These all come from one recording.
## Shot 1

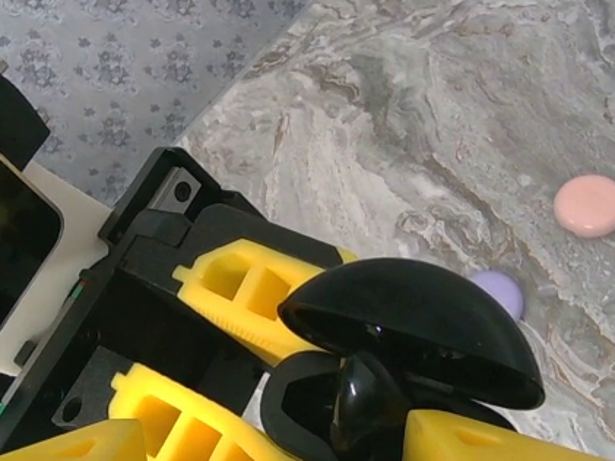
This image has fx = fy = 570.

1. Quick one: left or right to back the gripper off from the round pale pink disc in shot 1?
left
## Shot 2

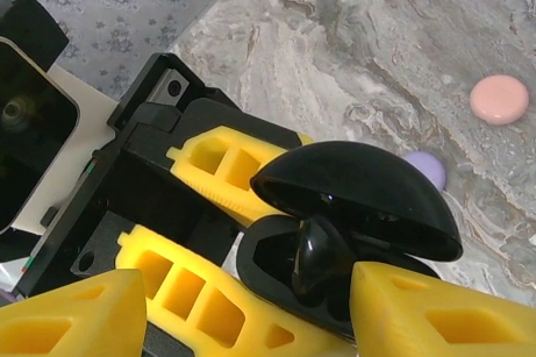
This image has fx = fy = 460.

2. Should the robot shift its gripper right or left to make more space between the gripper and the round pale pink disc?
left
